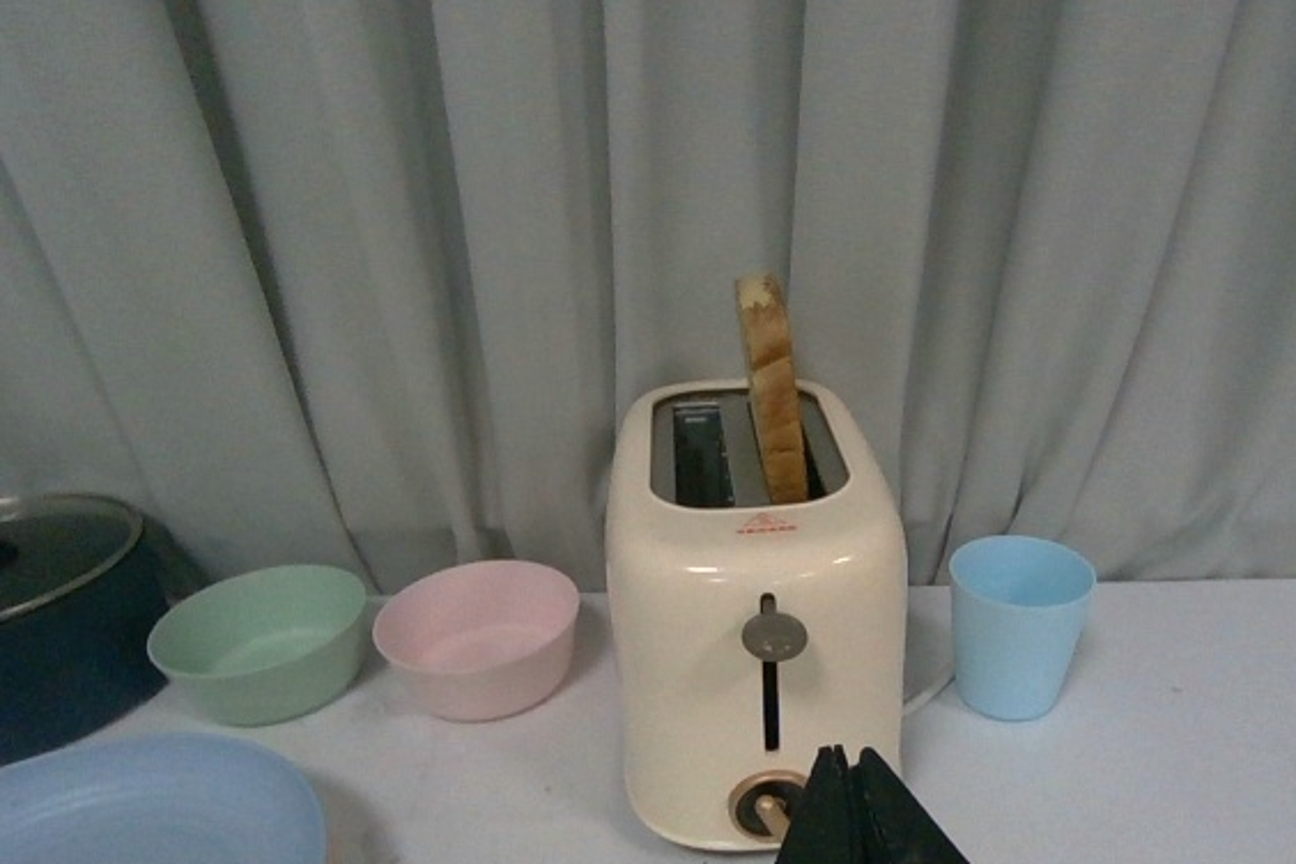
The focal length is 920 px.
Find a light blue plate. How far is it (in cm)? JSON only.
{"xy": [162, 858], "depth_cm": 42.1}
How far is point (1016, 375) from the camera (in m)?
0.511
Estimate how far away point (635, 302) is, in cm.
48.1
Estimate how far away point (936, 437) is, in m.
0.548
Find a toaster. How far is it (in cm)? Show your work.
Position in the image: (759, 607)
Endpoints: (612, 615), (904, 615)
Apparent size = 904 − 612 = 292 px
Physical size ≈ 11.9 cm
Distance = focal length × physical size / apparent size = 920 × 11.9 / 292 = 37.5 cm
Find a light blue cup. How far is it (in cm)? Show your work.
Position in the image: (1003, 619)
Endpoints: (1022, 536), (1022, 718)
Apparent size = 718 − 536 = 182 px
Physical size ≈ 10.1 cm
Distance = focal length × physical size / apparent size = 920 × 10.1 / 182 = 51.1 cm
